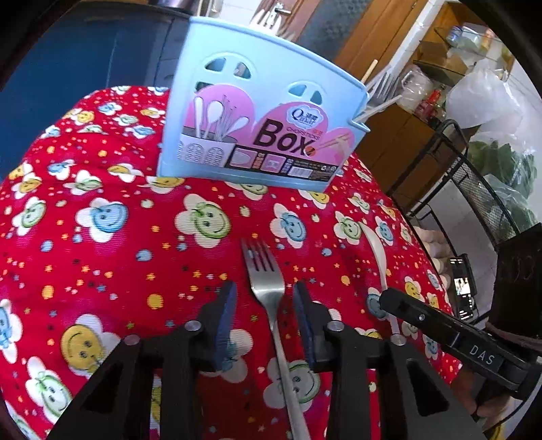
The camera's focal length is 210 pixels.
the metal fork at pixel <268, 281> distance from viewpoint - 13.1 centimeters
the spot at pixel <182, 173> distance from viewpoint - 16.2 centimeters
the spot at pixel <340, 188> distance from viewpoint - 29.2 centimeters
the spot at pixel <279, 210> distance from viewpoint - 18.0 centimeters
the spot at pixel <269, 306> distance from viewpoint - 12.3 centimeters
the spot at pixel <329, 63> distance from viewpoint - 10.9 centimeters
